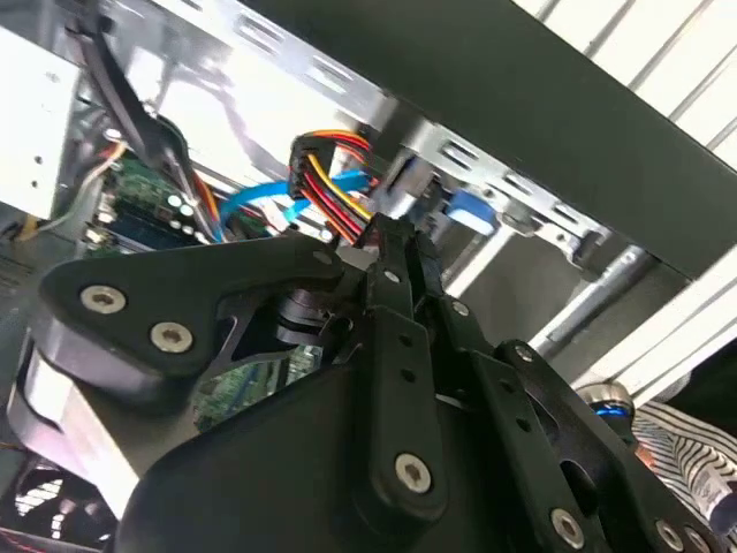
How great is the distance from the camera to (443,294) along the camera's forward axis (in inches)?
5.23

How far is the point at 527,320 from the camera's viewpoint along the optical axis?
216mm

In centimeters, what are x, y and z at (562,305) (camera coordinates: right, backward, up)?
(8.1, -18.9, -1.3)

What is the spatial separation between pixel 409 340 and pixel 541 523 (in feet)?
0.13

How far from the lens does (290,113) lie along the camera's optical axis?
11.99 inches

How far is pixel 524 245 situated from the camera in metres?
0.26

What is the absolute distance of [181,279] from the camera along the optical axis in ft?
0.27

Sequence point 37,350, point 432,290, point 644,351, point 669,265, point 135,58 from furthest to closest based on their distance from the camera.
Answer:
point 644,351, point 135,58, point 669,265, point 432,290, point 37,350

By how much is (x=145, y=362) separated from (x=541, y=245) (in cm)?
22.2

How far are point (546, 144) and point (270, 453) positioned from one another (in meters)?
0.12

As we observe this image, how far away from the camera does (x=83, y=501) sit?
0.34 m

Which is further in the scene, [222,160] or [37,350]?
[222,160]

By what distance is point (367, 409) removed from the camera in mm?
72

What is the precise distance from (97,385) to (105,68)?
0.15 meters

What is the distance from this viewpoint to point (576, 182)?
5.77 inches

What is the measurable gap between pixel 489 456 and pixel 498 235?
4.51 inches

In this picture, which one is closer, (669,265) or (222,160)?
(669,265)

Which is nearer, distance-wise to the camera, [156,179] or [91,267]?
[91,267]

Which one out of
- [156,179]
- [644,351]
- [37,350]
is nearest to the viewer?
[37,350]

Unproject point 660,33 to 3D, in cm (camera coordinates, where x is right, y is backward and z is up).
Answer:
(18.5, -28.4, 15.2)

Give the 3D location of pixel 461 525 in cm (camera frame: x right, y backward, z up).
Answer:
(1.4, -6.7, -3.7)

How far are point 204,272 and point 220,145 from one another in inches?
10.12

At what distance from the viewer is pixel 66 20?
152mm
